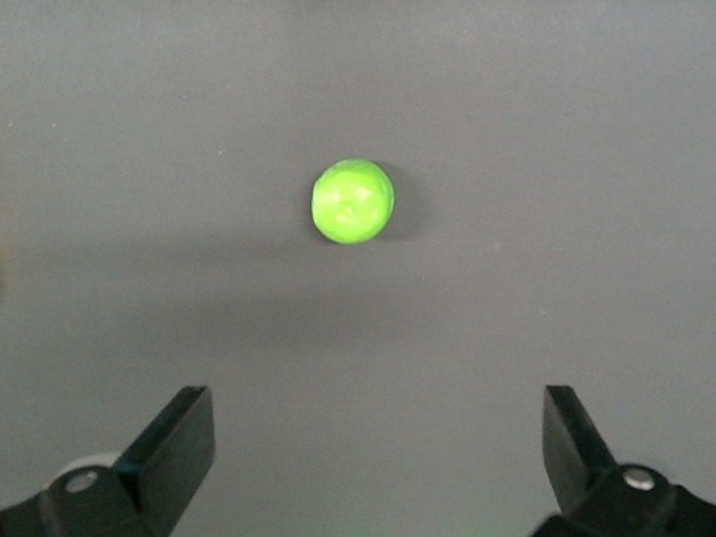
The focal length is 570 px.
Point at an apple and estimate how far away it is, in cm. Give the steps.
Location: (352, 201)
Endpoints: (310, 202), (395, 202)
Size in the image = 395 − 310 = 85 px
True size ≈ 7.6 cm
Distance = focal length × true size ÷ size in the image = 570 × 7.6 ÷ 85 = 51.0 cm
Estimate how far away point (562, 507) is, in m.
0.128
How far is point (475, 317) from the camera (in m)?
0.586
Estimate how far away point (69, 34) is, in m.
0.526
